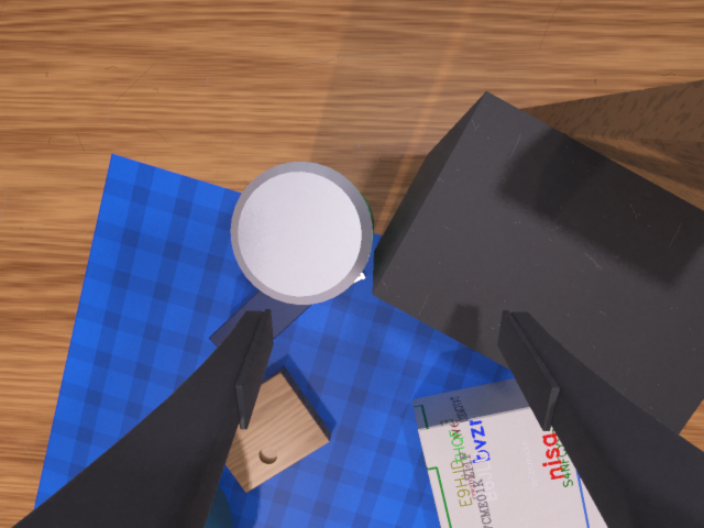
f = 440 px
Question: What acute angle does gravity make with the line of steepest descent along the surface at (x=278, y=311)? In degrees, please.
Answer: 90°.

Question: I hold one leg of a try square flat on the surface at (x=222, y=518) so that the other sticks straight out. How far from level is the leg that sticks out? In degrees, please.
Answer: 0°.

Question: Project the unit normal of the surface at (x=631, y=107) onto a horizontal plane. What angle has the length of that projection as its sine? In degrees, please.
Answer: 90°.

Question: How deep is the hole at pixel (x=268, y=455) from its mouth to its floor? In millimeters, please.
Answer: 4mm.

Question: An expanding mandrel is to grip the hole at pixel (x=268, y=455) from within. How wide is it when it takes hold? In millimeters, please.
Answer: 13mm.

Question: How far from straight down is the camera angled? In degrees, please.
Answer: 8°.

